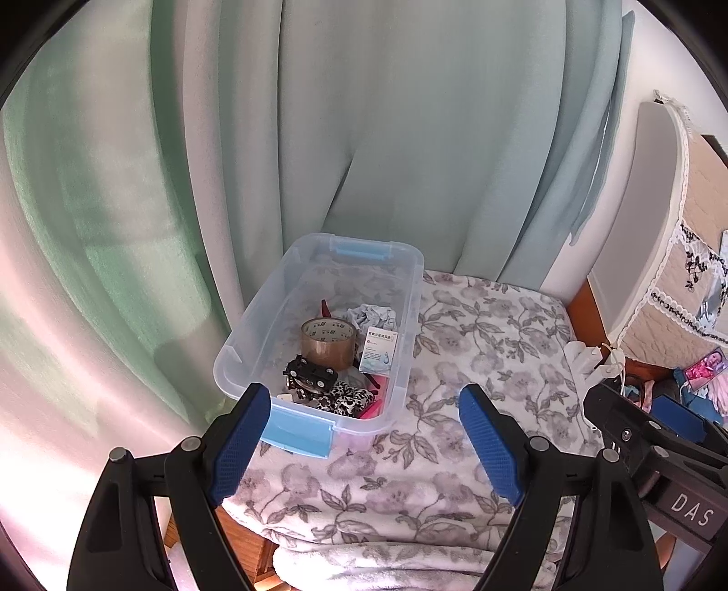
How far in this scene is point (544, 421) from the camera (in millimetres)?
379

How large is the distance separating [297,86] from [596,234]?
2.156 feet

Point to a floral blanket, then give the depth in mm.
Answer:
(482, 364), 467 mm

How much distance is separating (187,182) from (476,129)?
446mm

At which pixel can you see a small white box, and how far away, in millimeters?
[379, 350], 412 millimeters

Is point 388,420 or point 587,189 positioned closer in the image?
point 388,420

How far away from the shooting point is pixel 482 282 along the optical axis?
606 millimetres

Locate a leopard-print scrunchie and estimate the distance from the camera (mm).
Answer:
(346,400), 339 mm

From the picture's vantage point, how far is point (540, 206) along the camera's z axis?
0.427 metres

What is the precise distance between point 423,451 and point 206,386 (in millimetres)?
450

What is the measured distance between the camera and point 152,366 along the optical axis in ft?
1.025

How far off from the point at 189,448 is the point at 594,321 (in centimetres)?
66.6

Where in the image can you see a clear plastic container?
(412, 291)

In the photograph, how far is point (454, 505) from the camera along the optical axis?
0.980ft

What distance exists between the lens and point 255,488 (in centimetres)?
31.5

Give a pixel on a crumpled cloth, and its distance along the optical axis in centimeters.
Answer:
(371, 315), 46.0 centimeters

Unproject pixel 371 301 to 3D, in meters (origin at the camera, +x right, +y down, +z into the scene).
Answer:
(0.019, -0.021, 0.572)

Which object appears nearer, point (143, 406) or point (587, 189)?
point (143, 406)

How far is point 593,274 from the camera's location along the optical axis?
461 mm

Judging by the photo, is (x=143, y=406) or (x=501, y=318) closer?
(x=143, y=406)

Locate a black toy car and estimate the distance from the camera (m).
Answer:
[310, 376], 0.383 m

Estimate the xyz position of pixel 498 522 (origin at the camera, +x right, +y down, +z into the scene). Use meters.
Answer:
(0.191, 0.296, 0.275)

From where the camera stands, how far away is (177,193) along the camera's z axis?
0.302 m
